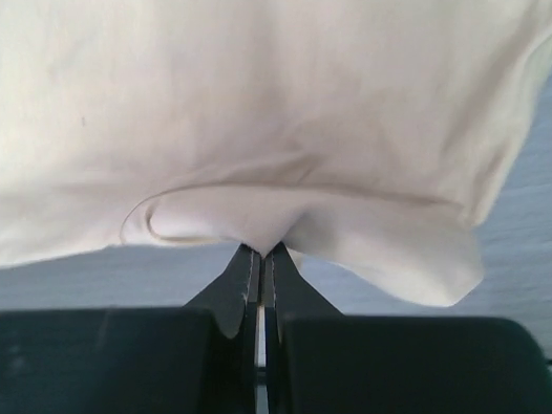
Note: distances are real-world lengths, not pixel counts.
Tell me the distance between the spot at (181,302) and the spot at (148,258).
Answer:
about 4.1 cm
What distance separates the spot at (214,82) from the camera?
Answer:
about 24.4 cm
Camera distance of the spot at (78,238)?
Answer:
about 30.2 cm
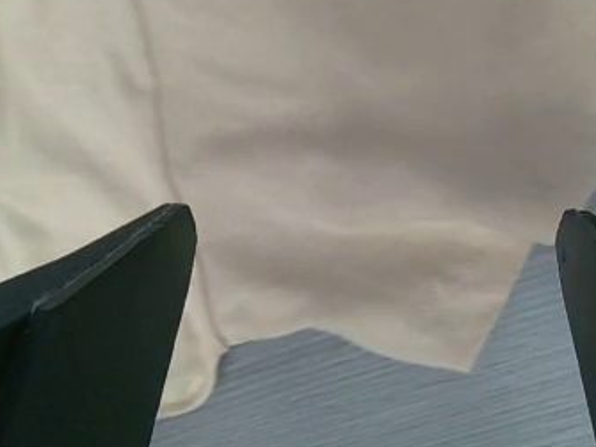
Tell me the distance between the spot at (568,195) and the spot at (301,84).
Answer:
about 9.8 cm
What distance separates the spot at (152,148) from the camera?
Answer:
about 27.7 cm
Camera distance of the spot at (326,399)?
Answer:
about 28.2 cm
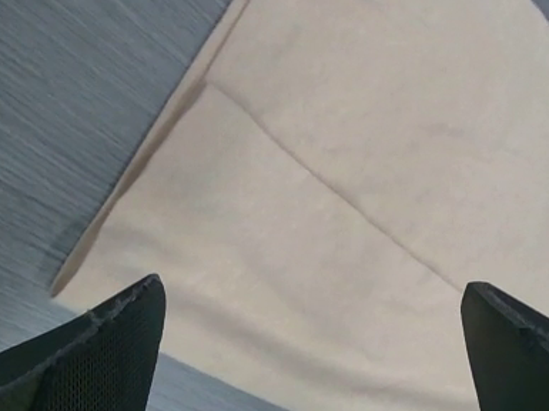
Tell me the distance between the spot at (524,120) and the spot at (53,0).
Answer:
about 30.8 cm
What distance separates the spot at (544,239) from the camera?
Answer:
about 41.5 cm
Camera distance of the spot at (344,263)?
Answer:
about 34.3 cm
